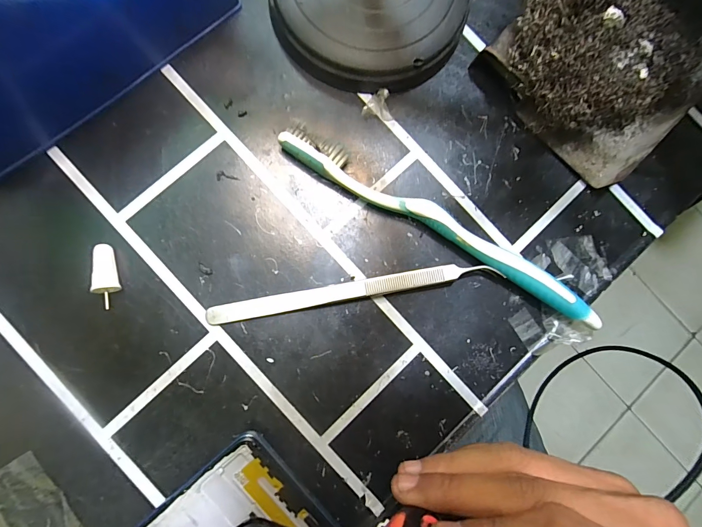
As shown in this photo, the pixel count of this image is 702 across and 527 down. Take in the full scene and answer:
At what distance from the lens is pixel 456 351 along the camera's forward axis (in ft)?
0.594

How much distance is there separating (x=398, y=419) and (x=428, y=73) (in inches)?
7.30

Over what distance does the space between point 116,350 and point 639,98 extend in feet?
0.950

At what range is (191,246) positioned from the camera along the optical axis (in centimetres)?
17.6

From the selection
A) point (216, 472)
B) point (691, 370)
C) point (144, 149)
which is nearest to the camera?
point (216, 472)

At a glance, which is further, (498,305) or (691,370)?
(691,370)

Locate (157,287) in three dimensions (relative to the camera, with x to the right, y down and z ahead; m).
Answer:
(-0.097, 0.012, 0.172)

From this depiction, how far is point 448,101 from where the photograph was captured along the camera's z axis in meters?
0.194

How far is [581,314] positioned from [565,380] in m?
0.997

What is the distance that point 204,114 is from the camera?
0.601 ft

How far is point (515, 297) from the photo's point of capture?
185mm

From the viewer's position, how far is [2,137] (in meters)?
0.158

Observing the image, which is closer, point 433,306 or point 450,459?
point 450,459

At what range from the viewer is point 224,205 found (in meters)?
0.179

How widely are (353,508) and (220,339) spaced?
0.105m

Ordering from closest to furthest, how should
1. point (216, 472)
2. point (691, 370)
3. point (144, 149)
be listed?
point (216, 472)
point (144, 149)
point (691, 370)

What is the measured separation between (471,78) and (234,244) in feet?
0.530

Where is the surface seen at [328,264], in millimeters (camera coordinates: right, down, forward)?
(-12, 0, 180)

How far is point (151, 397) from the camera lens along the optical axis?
0.548 feet

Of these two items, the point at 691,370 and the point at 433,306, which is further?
the point at 691,370

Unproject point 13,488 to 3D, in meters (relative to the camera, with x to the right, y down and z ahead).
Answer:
(-0.149, 0.099, 0.152)

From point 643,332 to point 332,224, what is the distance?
1.236m

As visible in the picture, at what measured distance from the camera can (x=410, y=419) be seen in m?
0.176
